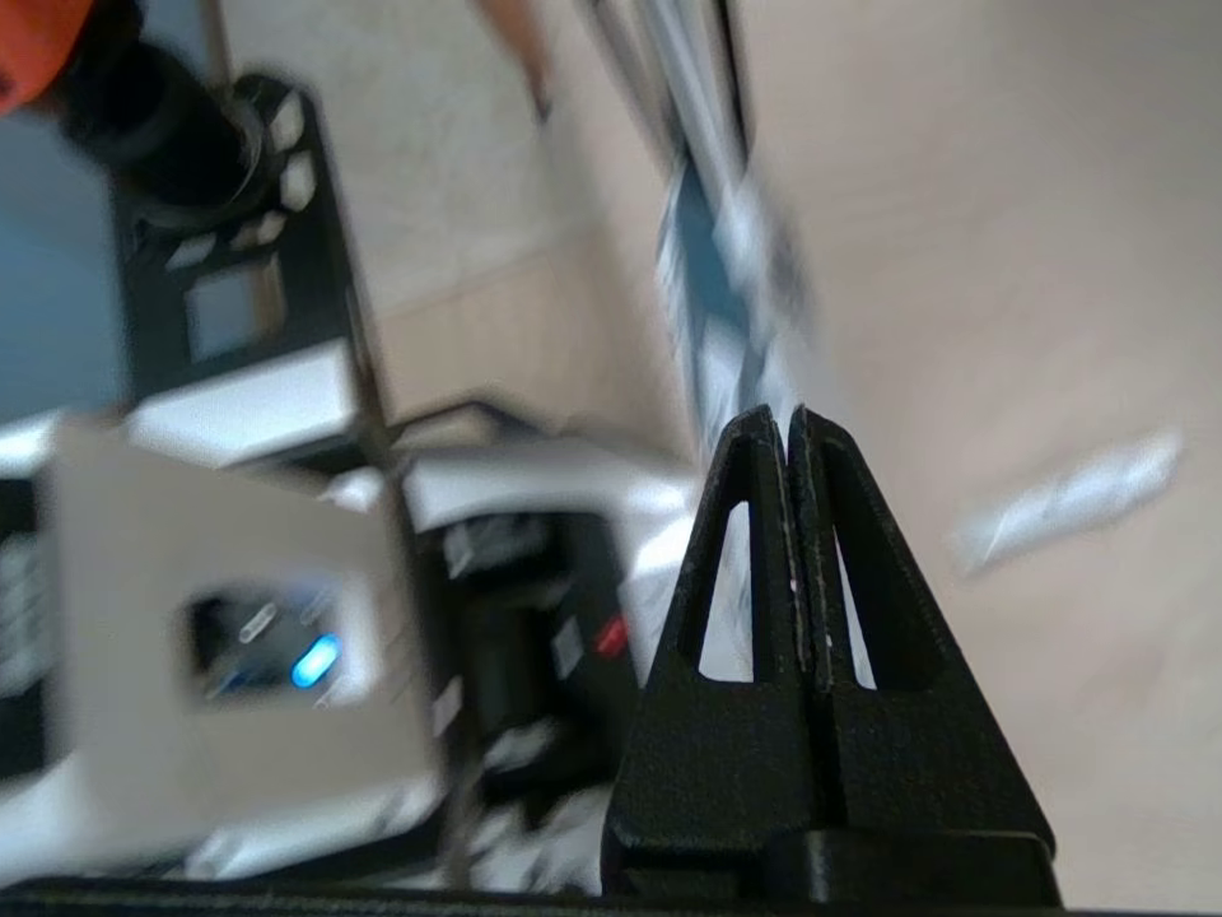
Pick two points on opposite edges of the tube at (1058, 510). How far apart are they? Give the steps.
Actual span ≈ 8.3 cm
Opposite edges: (957, 558), (1181, 452)
Span in the image = sqrt((1181 - 957)^2 + (558 - 452)^2) = 248 px
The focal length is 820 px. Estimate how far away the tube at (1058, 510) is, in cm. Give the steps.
Distance = focal length * actual span / span in the image = 820 * 8.3 / 248 = 27.4 cm
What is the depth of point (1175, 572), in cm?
26.0
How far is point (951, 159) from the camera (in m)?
0.315
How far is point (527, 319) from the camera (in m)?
1.224
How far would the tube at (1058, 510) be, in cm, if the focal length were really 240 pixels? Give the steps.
Distance = focal length * actual span / span in the image = 240 * 8.3 / 248 = 8.0 cm
